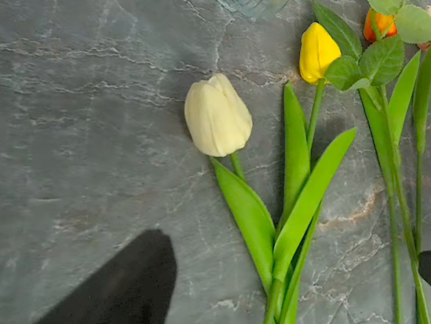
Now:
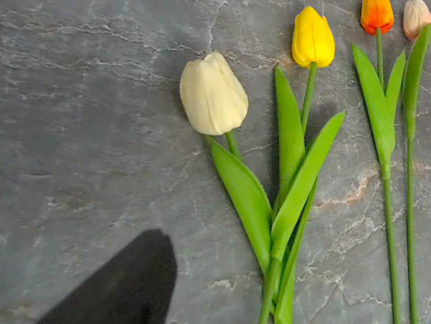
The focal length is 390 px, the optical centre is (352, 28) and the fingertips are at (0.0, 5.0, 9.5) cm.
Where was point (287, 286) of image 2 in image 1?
[290, 305]
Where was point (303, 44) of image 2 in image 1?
[309, 61]
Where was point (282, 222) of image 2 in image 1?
[284, 243]
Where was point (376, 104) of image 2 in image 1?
[377, 124]
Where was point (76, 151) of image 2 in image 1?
[83, 174]
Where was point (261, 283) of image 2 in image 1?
[264, 303]
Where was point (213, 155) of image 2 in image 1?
[217, 175]
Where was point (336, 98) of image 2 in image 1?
[344, 113]
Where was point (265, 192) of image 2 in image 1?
[269, 211]
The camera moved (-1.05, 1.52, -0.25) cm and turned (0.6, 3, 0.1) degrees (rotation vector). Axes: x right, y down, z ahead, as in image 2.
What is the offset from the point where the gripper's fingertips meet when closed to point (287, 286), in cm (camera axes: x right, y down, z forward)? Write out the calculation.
In image 1: (290, 305)
Lens distortion: small
With the camera's turn undone = (290, 305) rotated by (-0.6, -3, -0.1) degrees = (269, 314)
Disparity in y = 314 - 286 = 28 px
Pixels from centre = 314 - 28 = 286 px
Depth = (focal length * move down - pixels from centre * move ahead) / disparity = (390 * 1.52 - 286 * (-0.25)) / 28 = (592.8 - (-71.5)) / 28 = 664.3 / 28 = 23.7 cm
Right of the camera ~ -3.9 cm
Down from the camera ~ 14.6 cm
From the fingertips = (right, down, depth) - fingertips = (-3.9, 14.6, 23.7) - (0.0, 5.0, 9.5) = (-3.9, 9.6, 14.2) cm
If I closed now, would that point be between the fingertips? no
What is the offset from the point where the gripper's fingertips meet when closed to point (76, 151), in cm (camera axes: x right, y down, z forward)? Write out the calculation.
In image 1: (83, 174)
Lens distortion: small
With the camera's turn undone = (83, 174) rotated by (-0.6, -3, -0.1) degrees = (51, 185)
Disparity in y = 185 - 151 = 34 px
Pixels from centre = 185 - 28 = 157 px
Depth = (focal length * move down - pixels from centre * move ahead) / disparity = (390 * 1.52 - 157 * (-0.25)) / 34 = (592.8 - (-39.25)) / 34 = 632.05 / 34 = 18.6 cm
Right of the camera ~ -13.2 cm
Down from the camera ~ 5.5 cm
From the fingertips = (right, down, depth) - fingertips = (-13.2, 5.5, 18.6) - (0.0, 5.0, 9.5) = (-13.2, 0.5, 9.1) cm
If I closed now, would that point be between the fingertips? no
